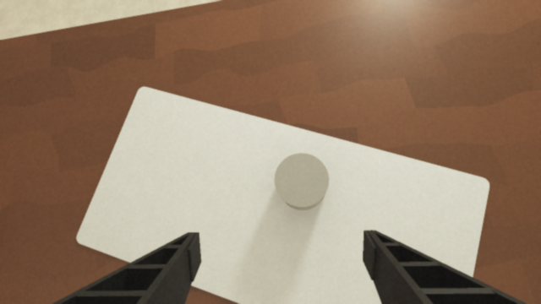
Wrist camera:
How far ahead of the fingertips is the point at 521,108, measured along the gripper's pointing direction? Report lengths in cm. 28.1
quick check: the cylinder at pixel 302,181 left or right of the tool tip right
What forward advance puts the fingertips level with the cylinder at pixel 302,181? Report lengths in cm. 20.8
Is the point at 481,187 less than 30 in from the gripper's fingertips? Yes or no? Yes.
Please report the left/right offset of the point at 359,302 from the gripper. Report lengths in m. 0.093 to the right
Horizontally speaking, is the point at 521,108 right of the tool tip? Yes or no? Yes.
